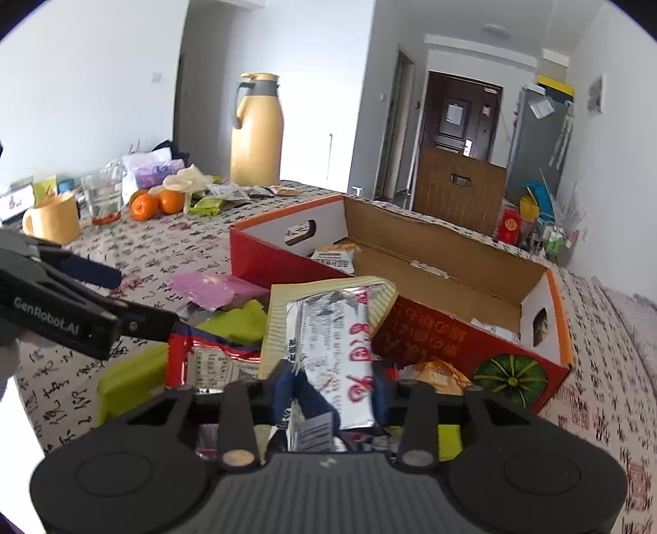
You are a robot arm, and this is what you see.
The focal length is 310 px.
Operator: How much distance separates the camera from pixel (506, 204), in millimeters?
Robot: Depth: 1737 millimeters.
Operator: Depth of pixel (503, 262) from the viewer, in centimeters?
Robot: 35.8 centimeters or so.
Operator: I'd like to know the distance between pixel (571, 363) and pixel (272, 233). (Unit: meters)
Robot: The distance is about 0.320 meters.
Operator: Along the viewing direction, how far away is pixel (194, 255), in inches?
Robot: Estimated at 15.0 inches.
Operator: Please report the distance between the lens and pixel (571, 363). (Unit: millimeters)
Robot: That's 163 millimeters.
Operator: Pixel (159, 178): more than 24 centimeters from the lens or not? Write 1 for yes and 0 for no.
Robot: 1
